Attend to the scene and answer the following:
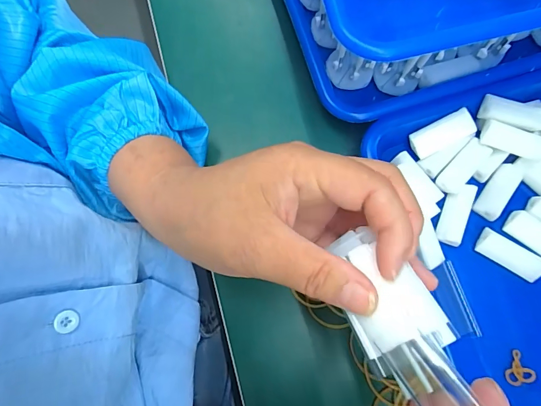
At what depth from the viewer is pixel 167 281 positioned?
0.284 m

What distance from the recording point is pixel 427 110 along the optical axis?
0.923ft

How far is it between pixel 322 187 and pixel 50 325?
160mm

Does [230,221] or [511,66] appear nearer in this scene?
[230,221]

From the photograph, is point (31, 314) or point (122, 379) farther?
point (122, 379)

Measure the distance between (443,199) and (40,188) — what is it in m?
0.269

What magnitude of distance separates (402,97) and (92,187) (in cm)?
23.3

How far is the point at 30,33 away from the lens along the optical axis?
0.786 feet

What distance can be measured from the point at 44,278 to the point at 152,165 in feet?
0.261

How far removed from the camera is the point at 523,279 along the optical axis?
0.269 metres

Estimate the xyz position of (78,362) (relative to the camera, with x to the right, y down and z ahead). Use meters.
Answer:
(-0.105, 0.087, 0.202)

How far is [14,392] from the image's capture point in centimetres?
17.6

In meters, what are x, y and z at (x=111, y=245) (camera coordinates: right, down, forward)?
(-0.093, 0.025, 0.217)

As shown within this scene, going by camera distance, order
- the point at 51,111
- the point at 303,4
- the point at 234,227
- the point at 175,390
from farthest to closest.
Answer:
the point at 303,4
the point at 175,390
the point at 51,111
the point at 234,227

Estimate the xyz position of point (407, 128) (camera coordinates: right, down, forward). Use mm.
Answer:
(105, -57, 283)

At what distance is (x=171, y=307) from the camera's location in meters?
0.277

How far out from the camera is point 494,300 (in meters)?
0.269

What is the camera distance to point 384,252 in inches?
6.16

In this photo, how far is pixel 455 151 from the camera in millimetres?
282

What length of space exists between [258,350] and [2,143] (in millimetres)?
207

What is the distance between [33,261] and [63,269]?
0.018 m

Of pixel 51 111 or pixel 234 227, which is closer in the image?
pixel 234 227

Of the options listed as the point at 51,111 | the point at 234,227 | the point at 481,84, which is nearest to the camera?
the point at 234,227
